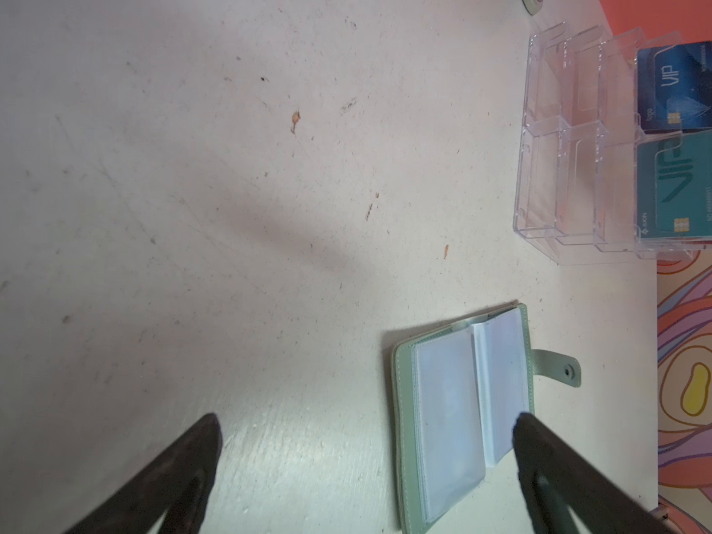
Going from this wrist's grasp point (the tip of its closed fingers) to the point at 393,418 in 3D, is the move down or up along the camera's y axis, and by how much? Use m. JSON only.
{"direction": "down", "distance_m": 0.032}

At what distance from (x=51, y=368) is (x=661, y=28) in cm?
83.9

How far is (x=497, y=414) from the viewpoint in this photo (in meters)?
0.230

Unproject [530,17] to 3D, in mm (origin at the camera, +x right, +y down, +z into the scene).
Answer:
(183, -245, 301)

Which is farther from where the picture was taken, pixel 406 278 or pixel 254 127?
pixel 406 278

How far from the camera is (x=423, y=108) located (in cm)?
19.7

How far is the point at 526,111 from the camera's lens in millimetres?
284

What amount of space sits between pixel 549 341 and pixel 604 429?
7.45 inches

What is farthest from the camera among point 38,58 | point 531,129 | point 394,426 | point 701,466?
point 701,466

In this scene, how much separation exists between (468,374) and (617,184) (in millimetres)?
215

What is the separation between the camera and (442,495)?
0.185 meters

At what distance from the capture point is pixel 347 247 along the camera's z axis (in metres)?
0.158

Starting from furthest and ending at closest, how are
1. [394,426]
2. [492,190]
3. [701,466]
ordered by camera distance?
[701,466], [492,190], [394,426]

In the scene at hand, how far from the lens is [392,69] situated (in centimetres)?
18.2

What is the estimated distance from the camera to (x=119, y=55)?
10.7 centimetres

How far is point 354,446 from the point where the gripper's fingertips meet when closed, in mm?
71

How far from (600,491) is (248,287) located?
0.404 feet

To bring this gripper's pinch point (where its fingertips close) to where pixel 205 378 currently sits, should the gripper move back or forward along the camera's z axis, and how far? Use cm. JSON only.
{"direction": "forward", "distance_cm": 2.3}

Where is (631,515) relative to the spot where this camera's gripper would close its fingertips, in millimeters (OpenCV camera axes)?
(51, -4, -38)

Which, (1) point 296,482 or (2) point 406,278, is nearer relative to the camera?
(1) point 296,482

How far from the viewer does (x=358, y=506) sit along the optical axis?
15.5 centimetres

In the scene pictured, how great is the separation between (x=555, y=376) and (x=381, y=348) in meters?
0.171

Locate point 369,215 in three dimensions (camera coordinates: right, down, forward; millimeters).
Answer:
(8, -27, 167)

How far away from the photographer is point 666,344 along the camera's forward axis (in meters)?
0.595

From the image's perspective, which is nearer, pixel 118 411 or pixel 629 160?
pixel 118 411

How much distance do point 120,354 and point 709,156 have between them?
397mm

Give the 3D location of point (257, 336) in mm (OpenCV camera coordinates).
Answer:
(-42, 28, 130)
